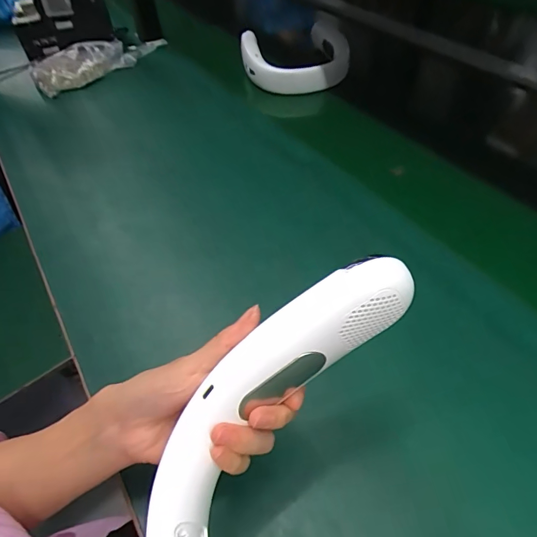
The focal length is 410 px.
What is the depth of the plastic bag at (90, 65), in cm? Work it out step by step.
Edges: (39, 91), (164, 39)
True size ≈ 23.9 cm
Apparent size = √((164 - 39)² + (91 - 39)²) = 135 px
Distance = focal length × true size / apparent size = 410 × 23.9 / 135 = 72.6 cm
